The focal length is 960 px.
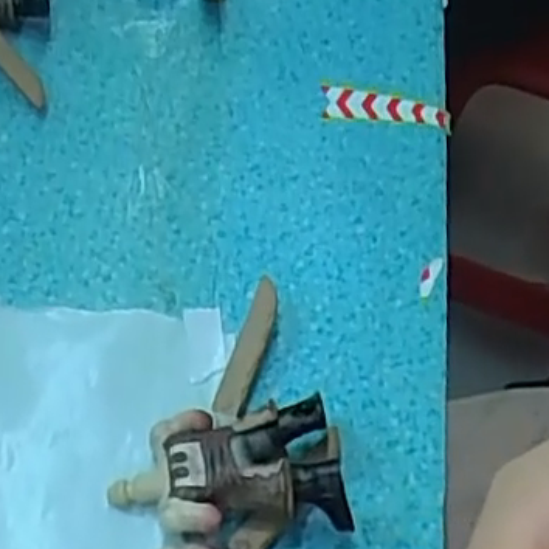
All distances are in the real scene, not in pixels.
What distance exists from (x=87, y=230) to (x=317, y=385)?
8.9 cm

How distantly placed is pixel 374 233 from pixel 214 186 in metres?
0.06

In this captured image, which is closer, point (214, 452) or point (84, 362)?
point (214, 452)

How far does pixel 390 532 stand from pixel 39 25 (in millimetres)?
216

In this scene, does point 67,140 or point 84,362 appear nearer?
point 84,362

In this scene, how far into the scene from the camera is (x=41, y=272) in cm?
29.4

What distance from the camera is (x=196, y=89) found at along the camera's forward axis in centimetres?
34.1

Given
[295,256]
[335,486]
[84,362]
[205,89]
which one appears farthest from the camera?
[205,89]

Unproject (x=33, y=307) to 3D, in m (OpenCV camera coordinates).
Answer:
(-0.073, 0.010, 0.287)

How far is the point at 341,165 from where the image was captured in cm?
33.0

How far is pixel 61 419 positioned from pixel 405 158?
5.93 inches

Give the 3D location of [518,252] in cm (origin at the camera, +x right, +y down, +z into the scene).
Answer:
(34.0, -3.2, 135.2)

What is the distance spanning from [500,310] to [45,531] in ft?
2.70

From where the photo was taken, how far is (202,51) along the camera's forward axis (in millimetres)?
354

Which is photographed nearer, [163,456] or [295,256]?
[163,456]

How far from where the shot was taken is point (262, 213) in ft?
1.04

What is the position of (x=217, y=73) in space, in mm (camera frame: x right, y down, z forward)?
(-21, -73, 348)

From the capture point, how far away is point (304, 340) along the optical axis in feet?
0.96

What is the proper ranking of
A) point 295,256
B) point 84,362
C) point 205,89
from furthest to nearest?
point 205,89, point 295,256, point 84,362

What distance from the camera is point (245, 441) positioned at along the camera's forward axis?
0.25 meters

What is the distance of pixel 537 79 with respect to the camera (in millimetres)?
820

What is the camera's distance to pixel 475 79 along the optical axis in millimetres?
827

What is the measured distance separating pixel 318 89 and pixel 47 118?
0.324ft
